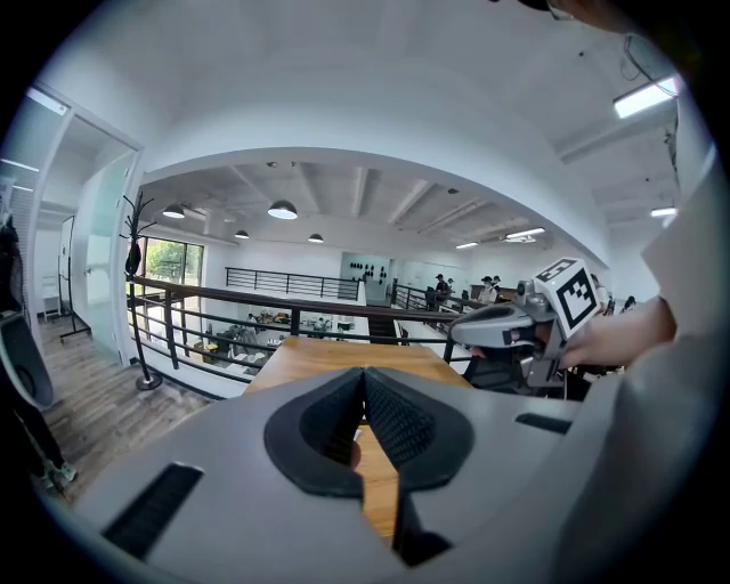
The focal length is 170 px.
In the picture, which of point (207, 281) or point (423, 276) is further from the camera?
point (423, 276)

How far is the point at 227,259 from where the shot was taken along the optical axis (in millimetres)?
6271

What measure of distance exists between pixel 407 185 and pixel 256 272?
6.50 m

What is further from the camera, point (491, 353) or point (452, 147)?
point (452, 147)

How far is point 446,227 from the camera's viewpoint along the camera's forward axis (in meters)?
6.27

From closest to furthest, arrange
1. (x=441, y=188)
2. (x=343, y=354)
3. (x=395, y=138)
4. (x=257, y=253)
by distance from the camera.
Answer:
(x=343, y=354)
(x=395, y=138)
(x=441, y=188)
(x=257, y=253)

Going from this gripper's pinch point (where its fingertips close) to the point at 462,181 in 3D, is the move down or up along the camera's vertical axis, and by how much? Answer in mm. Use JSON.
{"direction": "up", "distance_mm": 978}

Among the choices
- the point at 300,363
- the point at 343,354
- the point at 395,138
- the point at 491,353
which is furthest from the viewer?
the point at 395,138

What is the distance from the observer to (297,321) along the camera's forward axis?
122.1 cm

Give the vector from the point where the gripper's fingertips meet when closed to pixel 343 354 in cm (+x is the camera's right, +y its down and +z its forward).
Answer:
(-12.5, 33.8, 86.4)

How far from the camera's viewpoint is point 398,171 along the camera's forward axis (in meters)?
1.24

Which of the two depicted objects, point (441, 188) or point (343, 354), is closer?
point (343, 354)

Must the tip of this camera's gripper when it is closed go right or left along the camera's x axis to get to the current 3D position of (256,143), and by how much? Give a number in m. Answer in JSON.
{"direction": "left", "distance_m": 0.866}

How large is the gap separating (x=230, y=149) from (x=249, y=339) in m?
6.09

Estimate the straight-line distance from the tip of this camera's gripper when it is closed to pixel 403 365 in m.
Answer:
0.92

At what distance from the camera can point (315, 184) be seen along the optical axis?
4379 mm

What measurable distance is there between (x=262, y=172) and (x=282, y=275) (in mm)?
4132

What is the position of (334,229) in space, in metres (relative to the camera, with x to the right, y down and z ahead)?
(-1.189, -2.409, 6.801)

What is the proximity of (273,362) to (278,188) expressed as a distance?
5.25 m

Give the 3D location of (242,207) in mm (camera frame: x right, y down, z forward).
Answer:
(-4375, -2938, 5101)

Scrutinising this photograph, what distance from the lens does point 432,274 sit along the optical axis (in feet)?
25.21

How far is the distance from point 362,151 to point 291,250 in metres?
6.42

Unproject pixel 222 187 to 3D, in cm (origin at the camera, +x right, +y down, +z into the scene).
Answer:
(-409.0, -293.4, 372.7)

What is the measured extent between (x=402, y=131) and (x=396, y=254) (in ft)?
20.41

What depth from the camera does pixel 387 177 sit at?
3.96 m

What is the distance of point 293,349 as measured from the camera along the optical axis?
3.046 feet

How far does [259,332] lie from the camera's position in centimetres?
590.4
